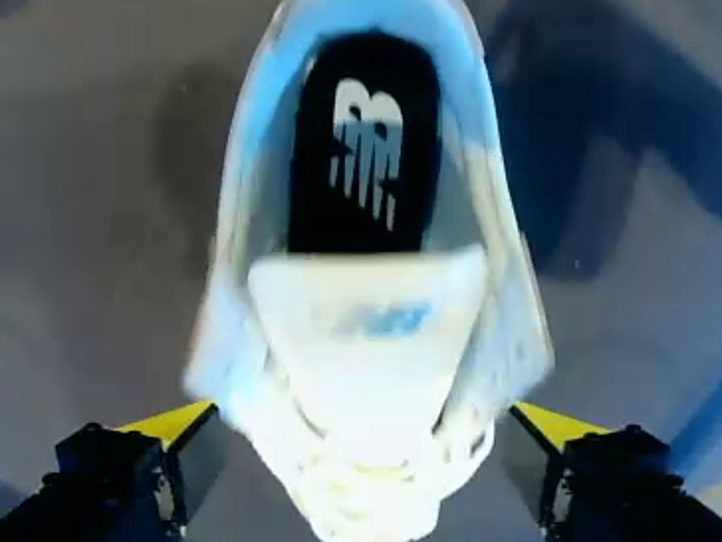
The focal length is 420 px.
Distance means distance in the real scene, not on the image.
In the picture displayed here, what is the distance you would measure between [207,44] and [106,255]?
4.93 inches

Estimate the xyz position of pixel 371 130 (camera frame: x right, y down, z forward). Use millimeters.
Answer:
(4, -55, 156)

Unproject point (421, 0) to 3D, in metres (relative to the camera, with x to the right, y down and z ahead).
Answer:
(0.014, -0.061, 0.080)

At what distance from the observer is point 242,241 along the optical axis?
0.119m

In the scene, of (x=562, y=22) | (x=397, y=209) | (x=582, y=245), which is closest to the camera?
(x=397, y=209)

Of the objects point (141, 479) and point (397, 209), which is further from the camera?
point (397, 209)

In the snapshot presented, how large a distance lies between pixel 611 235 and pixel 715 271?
0.132 metres

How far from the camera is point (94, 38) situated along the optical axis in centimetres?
16.6

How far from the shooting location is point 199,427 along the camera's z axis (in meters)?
0.094

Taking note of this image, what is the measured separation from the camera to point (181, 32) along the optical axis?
0.173 m

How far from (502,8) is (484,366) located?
0.184 metres

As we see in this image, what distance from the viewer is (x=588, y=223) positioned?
0.223 m

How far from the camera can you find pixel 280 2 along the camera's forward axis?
17.4 cm

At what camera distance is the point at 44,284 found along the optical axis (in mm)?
201

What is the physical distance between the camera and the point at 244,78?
0.604 feet

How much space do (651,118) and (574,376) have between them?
0.593 feet

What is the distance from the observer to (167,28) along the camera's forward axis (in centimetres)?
17.1

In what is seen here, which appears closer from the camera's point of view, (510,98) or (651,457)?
(651,457)

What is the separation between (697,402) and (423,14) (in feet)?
1.346

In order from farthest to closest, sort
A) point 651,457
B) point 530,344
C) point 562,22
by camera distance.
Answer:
point 562,22 > point 530,344 > point 651,457

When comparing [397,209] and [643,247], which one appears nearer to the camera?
[397,209]

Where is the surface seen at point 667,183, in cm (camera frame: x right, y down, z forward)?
(20.7, -5.7, 22.2)

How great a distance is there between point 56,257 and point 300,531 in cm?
25.3
